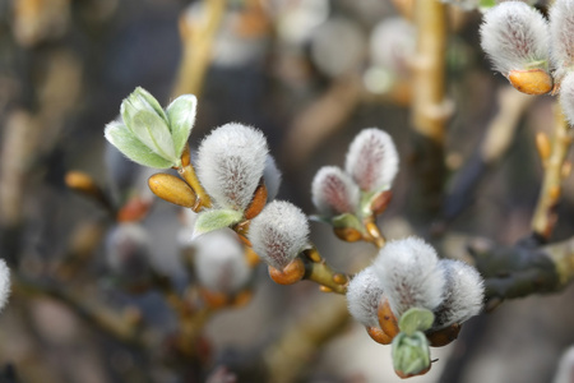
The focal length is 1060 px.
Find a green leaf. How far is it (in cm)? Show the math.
Location: (133, 147)
Edges: (106, 127), (169, 167)
Size in the image = √((169 − 106)² + (167 − 127)²) = 75 px
Physical size ≈ 1.4 cm
Distance = focal length × physical size ÷ size in the image = 1060 × 1.4 ÷ 75 = 19.8 cm
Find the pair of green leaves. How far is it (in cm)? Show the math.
Location: (153, 129)
Edges: (106, 138), (194, 120)
Size in the image = √((194 − 106)² + (138 − 120)²) = 90 px
Physical size ≈ 1.6 cm
Distance = focal length × physical size ÷ size in the image = 1060 × 1.6 ÷ 90 = 18.8 cm
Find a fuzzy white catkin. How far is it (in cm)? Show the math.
Location: (232, 164)
Edges: (225, 207), (239, 124)
Size in the image = √((239 − 225)² + (207 − 124)²) = 84 px
Physical size ≈ 1.5 cm
Distance = focal length × physical size ÷ size in the image = 1060 × 1.5 ÷ 84 = 18.9 cm
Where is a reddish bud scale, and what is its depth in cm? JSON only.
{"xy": [172, 189], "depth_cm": 19.3}
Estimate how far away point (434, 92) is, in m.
0.279
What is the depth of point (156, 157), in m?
0.193
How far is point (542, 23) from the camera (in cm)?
19.5
